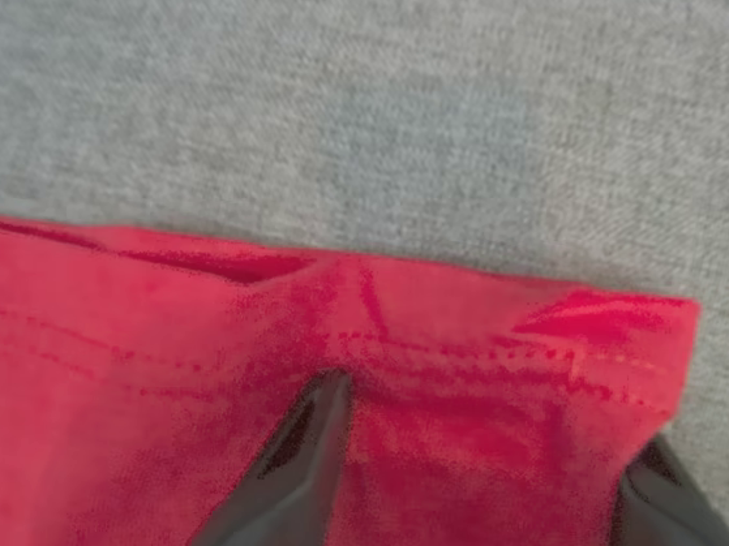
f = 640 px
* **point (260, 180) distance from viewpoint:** 13 cm
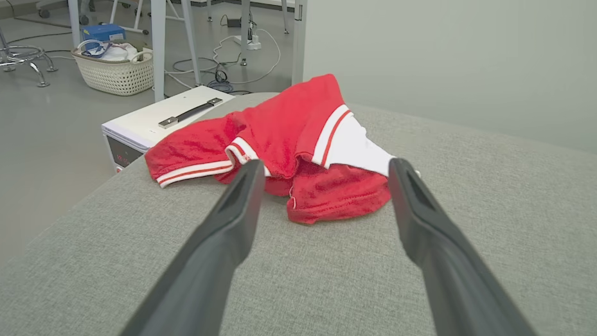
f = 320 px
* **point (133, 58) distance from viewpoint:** 129 cm
